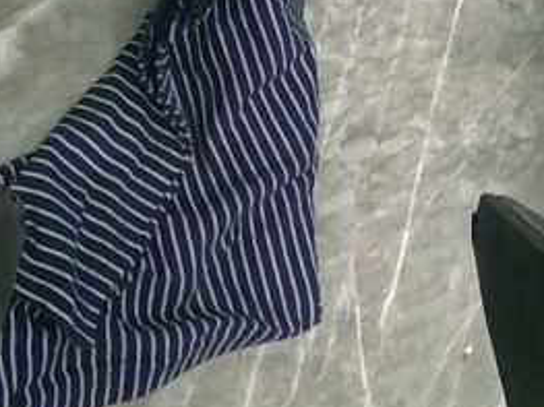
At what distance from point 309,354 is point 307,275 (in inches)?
2.78

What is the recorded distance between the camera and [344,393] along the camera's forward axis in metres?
0.460

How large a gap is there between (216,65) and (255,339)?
133 millimetres

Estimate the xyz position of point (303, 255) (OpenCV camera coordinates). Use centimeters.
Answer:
(1.5, 2.4, 38.8)

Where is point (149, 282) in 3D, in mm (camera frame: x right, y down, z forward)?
(-53, 33, 358)

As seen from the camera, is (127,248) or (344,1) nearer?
(127,248)

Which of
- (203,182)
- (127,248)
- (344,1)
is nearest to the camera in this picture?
(127,248)

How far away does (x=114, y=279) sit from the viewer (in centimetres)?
34.6

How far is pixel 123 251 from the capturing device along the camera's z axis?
1.142 ft

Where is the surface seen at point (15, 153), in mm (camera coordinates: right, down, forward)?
(-106, -21, 335)

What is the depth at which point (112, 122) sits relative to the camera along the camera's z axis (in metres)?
0.344

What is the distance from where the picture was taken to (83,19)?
0.347m

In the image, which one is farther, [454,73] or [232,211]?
[454,73]

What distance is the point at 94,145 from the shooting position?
339 millimetres

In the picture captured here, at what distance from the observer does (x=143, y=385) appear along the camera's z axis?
0.367 meters

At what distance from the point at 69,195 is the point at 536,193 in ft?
1.149

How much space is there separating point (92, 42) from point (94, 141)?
0.046 m

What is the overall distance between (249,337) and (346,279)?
8.4 centimetres

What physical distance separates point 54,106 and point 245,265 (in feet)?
0.370

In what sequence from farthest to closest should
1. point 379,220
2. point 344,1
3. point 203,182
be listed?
point 379,220 > point 344,1 > point 203,182

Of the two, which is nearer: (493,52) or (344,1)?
(344,1)

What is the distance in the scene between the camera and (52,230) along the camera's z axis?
1.050 ft

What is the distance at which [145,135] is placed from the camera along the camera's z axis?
1.162 feet
